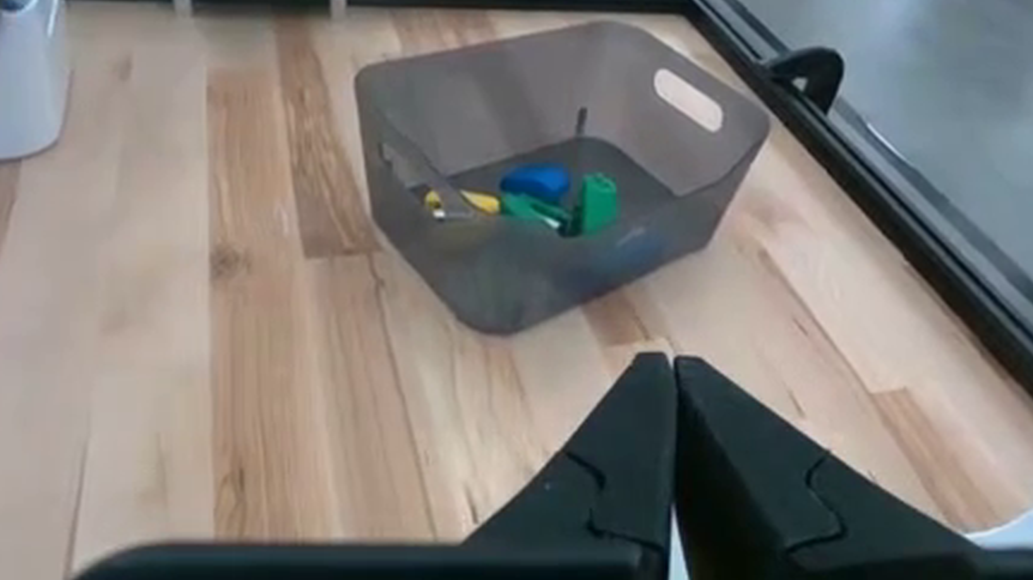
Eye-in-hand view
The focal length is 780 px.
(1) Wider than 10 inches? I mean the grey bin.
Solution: no
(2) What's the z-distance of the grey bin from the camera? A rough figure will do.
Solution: 19 inches
